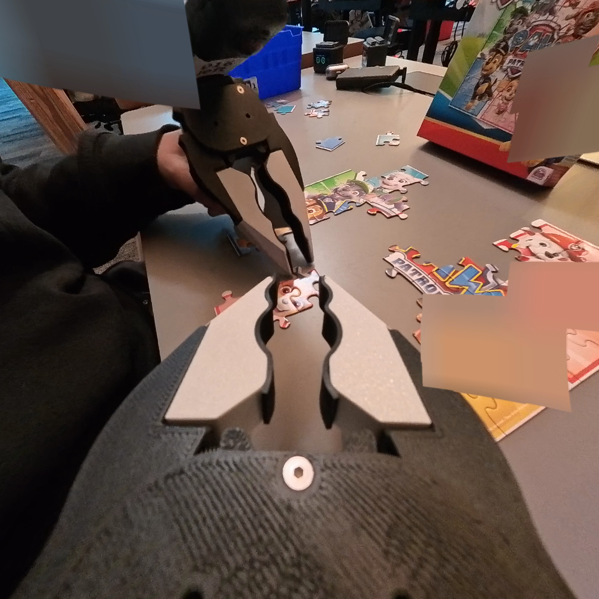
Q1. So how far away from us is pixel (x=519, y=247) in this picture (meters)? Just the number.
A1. 0.235

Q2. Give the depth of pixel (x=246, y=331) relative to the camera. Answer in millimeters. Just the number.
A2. 92

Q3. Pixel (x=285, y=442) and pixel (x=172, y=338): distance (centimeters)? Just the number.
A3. 12.4

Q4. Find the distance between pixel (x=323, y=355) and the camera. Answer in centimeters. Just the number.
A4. 18.8

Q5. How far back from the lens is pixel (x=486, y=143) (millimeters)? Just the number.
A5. 300

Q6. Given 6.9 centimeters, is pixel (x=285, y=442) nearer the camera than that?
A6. no

